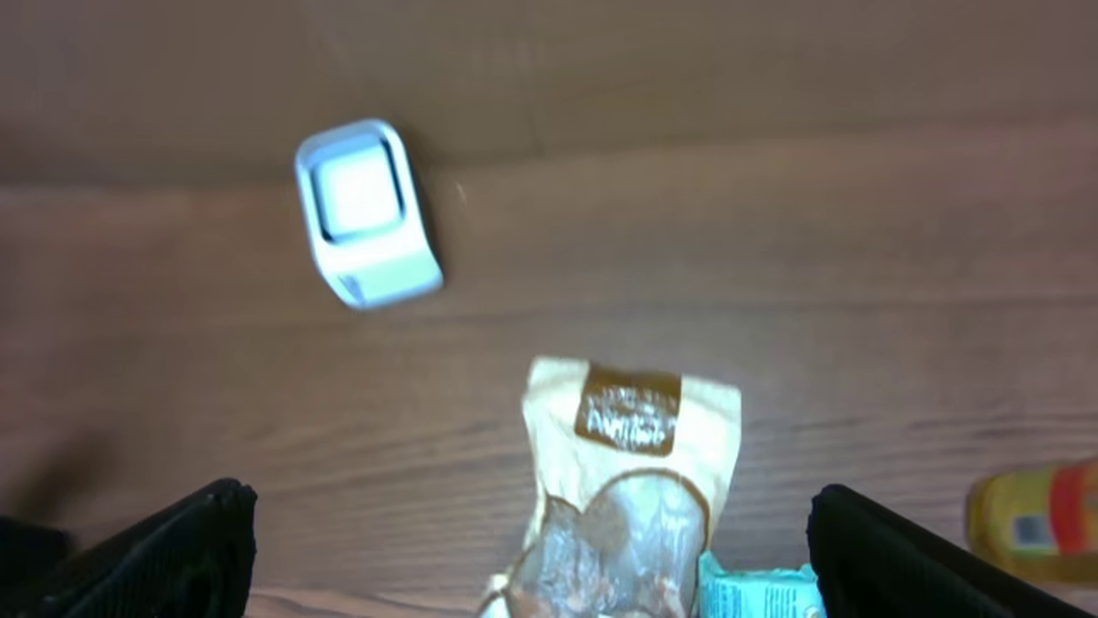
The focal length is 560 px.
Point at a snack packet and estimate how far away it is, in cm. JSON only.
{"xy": [635, 431], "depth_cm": 39.1}
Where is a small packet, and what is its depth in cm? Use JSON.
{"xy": [742, 593], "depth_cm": 32.5}
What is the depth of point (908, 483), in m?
0.36
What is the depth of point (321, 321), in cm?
49.2
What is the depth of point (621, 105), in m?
0.47
